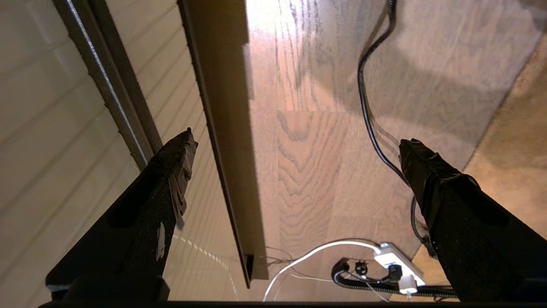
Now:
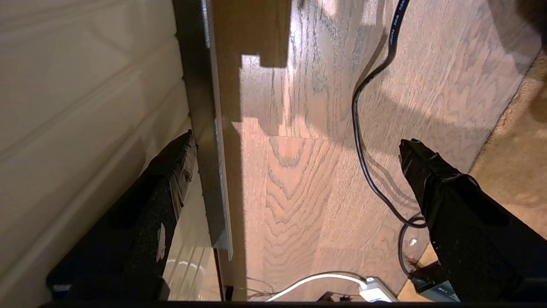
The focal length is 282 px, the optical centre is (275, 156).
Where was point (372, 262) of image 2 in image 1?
[385, 228]
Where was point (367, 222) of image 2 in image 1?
[379, 191]
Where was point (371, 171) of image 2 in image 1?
[381, 141]
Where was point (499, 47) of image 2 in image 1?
[515, 3]
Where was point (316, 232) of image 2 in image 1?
[329, 202]
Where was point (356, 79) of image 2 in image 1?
[361, 48]
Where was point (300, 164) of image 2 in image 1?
[309, 137]
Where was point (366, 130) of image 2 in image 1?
[374, 100]
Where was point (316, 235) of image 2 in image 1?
[329, 205]
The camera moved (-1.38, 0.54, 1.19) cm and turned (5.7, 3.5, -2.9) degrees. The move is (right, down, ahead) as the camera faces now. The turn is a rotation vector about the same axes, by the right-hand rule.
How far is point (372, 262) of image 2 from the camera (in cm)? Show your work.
Same point in image 1: (385, 228)
Lens distortion: small
Corrected for the turn = (385, 228) rotated by (-5.7, -3.5, 2.9) degrees = (364, 262)
Parallax in x = 364 - 372 = -8 px, too small to triangulate
Estimated depth ≈ 67.2 cm
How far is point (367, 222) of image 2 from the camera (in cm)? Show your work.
Same point in image 1: (379, 191)
Lens distortion: small
Corrected for the turn = (379, 191) rotated by (-5.7, -3.5, 2.9) degrees = (359, 224)
Parallax in x = 359 - 367 = -8 px, too small to triangulate
Estimated depth ≈ 59.0 cm
